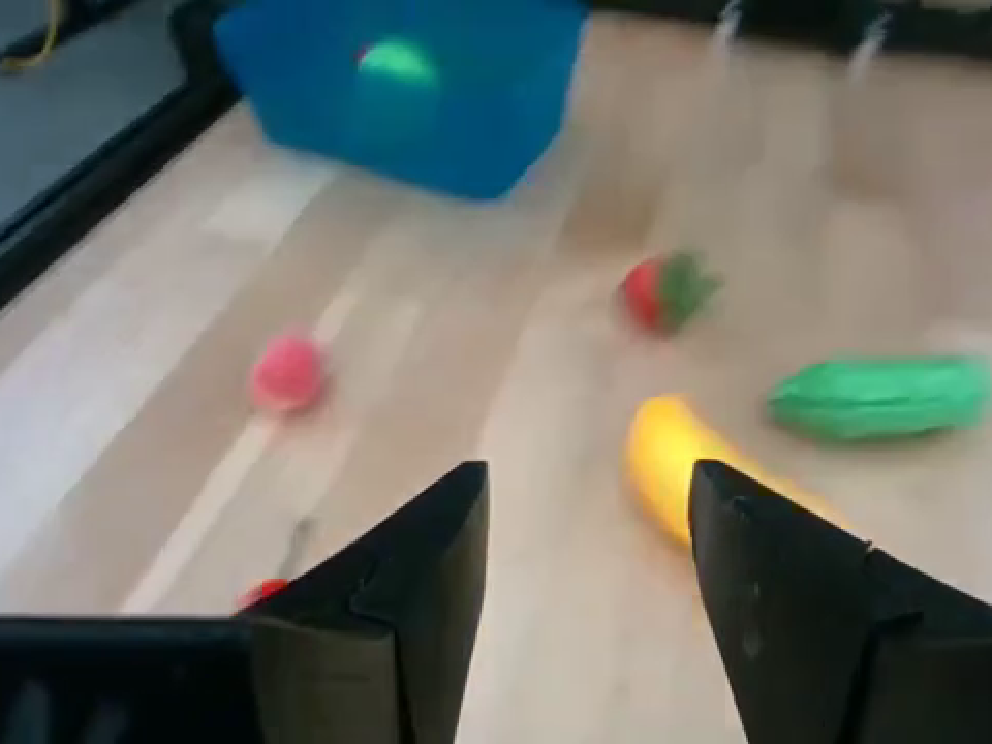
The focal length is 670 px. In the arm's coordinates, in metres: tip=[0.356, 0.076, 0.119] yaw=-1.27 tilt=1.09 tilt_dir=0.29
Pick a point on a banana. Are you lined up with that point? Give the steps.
Banana: pixel (662, 466)
Going straight down, the gripper lands at: (560, 724)
Gap right in the image ≈ 0.037 m
Gap up in the image ≈ 0.079 m
Image right, in the arm's axes = (cos(yaw), sin(yaw)) = (cos(-1.27), sin(-1.27)) = (0.296, -0.955)
Image up, in the arm's axes = (-sin(yaw), cos(yaw)) = (0.955, 0.296)
Move = gap right × image right + gap up × image up = 0.037 × (0.296, -0.955) + 0.079 × (0.955, 0.296) = (0.086, -0.012) m
New position = tip + move = (0.356, 0.076) + (0.086, -0.012) = (0.442, 0.064) m
Distance to move = √(0.086² + (-0.012)²) = 0.087 m
Lined up (within 0.02 m)? 0.087 ≥ 0.02, so no
